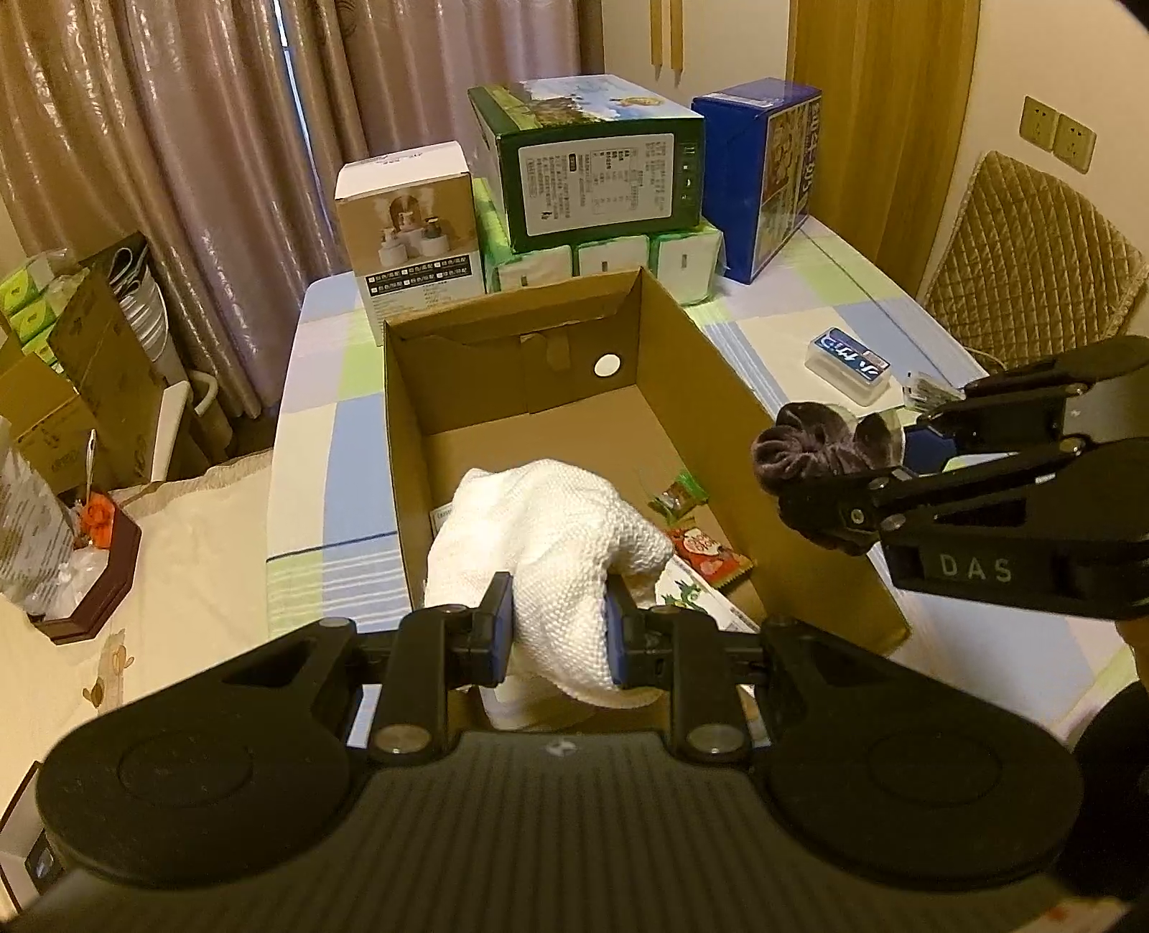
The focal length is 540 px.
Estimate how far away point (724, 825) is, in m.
0.04
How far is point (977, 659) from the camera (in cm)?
29.4
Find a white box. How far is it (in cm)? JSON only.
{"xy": [404, 209], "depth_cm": 46.2}
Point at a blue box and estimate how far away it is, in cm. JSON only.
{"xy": [763, 124], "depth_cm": 46.2}
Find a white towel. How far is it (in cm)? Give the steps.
Position in the image: (552, 522)
Edges: (524, 676), (598, 477)
Apparent size = √((598 - 524)² + (676 - 477)²) = 212 px
True size ≈ 6.4 cm
Distance = focal length × true size / apparent size = 540 × 6.4 / 212 = 16.3 cm
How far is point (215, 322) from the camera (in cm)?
135.1
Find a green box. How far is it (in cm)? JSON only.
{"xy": [588, 156], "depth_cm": 44.0}
